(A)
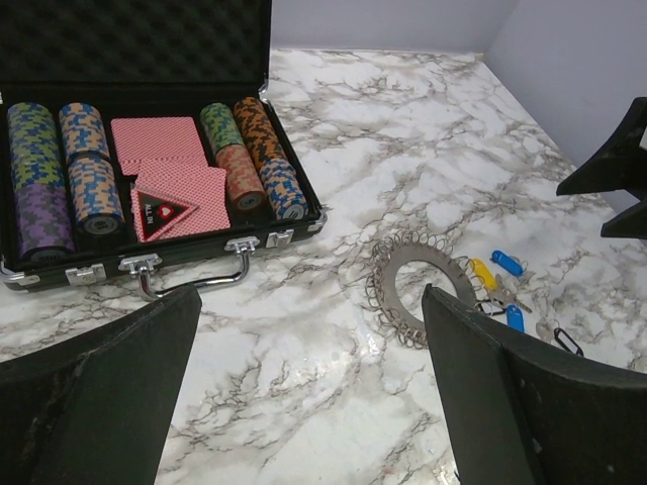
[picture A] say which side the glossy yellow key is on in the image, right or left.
right
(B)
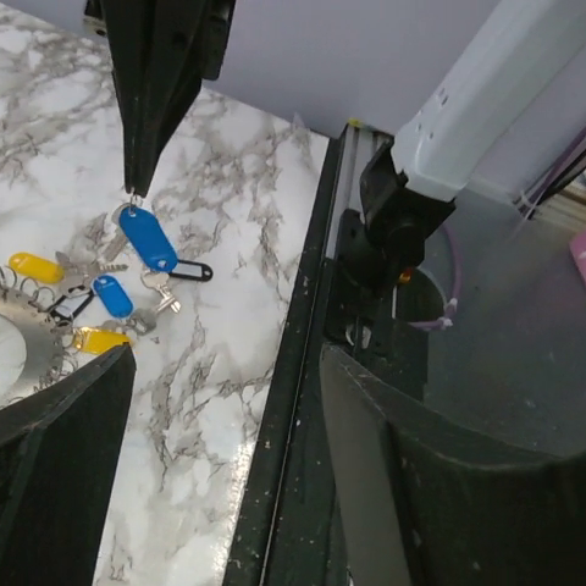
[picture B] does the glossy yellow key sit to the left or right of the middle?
left
